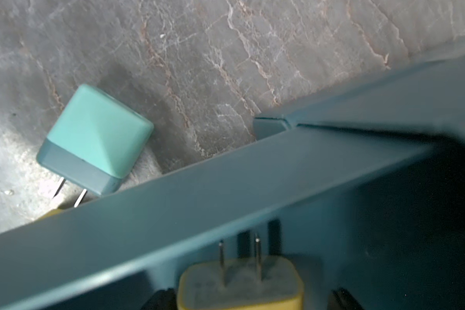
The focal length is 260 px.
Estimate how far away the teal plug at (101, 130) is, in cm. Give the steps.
True size ~ 4.6 cm
Opposite edges: (71, 181), (119, 102)
Size in the image = sqrt((119 - 71)**2 + (181 - 102)**2) = 92 px
Depth = focal length * true size / size in the image = 260 * 4.6 / 92 = 13.0 cm
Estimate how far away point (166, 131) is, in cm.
16.9
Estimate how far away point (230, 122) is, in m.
0.177
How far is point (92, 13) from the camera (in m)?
0.151
